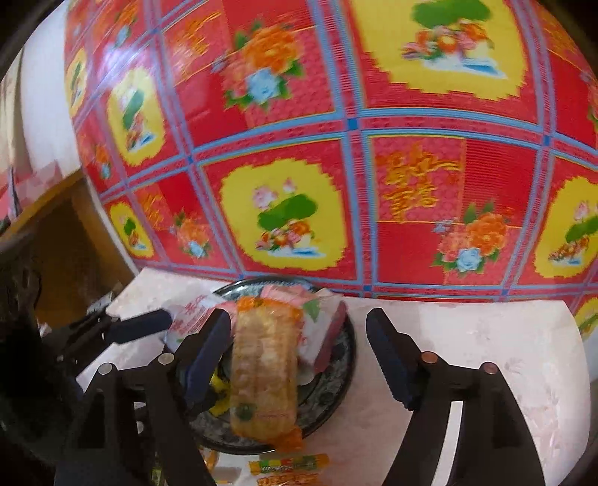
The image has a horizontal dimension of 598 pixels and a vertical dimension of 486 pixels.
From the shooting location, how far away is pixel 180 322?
0.176m

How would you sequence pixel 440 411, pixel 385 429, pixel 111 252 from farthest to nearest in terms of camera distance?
pixel 111 252
pixel 385 429
pixel 440 411

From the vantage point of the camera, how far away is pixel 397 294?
201mm

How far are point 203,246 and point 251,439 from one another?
0.700 ft

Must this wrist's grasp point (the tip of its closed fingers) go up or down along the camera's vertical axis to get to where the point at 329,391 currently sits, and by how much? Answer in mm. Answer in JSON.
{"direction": "down", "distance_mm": 59}

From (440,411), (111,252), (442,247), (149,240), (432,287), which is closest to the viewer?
(440,411)

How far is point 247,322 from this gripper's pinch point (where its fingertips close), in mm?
43

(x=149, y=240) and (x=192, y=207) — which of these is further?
(x=149, y=240)

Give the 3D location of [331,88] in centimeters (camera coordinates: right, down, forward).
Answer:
(2.0, -10.2, 11.7)

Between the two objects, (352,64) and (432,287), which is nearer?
(352,64)

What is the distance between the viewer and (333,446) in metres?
0.108

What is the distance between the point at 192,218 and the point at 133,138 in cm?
12.4

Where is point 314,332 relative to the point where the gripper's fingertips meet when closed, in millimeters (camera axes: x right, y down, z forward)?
(8, 18, 17)

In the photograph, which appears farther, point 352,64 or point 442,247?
point 442,247

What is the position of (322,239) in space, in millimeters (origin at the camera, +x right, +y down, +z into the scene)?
(19, -9, 194)

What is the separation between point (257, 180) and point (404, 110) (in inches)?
4.83

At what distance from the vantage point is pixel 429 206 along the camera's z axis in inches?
5.62

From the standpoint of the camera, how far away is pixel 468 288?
0.168 meters

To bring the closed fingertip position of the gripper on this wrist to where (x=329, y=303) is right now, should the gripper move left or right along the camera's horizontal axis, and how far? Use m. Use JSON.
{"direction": "right", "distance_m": 0.020}

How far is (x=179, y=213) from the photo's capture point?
0.237 metres

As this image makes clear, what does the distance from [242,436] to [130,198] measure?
316 mm

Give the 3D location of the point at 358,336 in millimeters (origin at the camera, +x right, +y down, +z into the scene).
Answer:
(49, 71, 176)

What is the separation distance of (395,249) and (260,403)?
0.149 m

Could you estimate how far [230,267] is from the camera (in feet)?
0.865

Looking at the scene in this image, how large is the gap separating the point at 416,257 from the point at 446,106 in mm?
119

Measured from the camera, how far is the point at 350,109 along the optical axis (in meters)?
0.122

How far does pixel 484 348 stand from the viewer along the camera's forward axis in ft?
0.414
